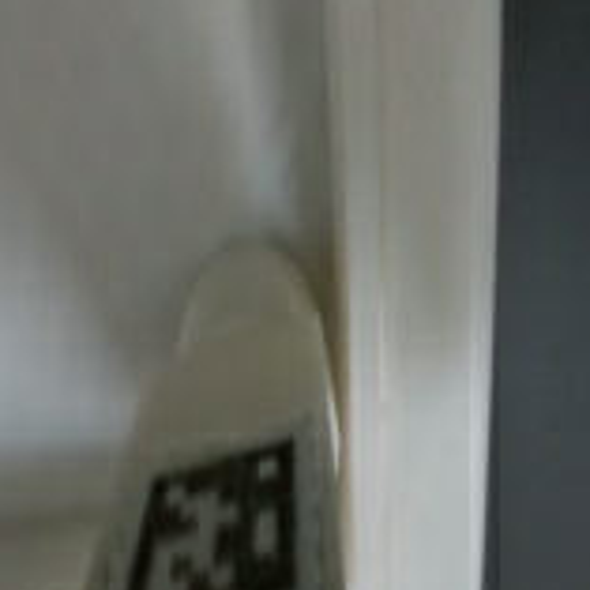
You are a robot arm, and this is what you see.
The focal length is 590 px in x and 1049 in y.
Q: I'd like the distance from the camera to the spot at (144, 231). Give it in inches. No need to be exact. Spell it out.
A: five inches
Q: So how far away from us is the spot at (396, 434) in this picture (inches)? No need to be exact. Spell it out.
A: four inches
Q: From the camera, how far is the spot at (362, 558) (inches)? No need to be exact. Spell it out.
A: five inches
Q: How far off is the spot at (456, 125) from whoever took this picture (inches)? No need to be exact. Spell it out.
A: four inches
Q: Please estimate how far the spot at (95, 80) lies from the spot at (456, 125). Give it in inches. No need to be exact. Spell it out.
A: three inches
Q: Tell me the distance from the camera to the spot at (95, 80). Give it in inches. No need to be exact. Spell it out.
A: five inches
Q: How far from the camera would you say the spot at (445, 13) is (inches)? No need to be exact. Spell it out.
A: four inches
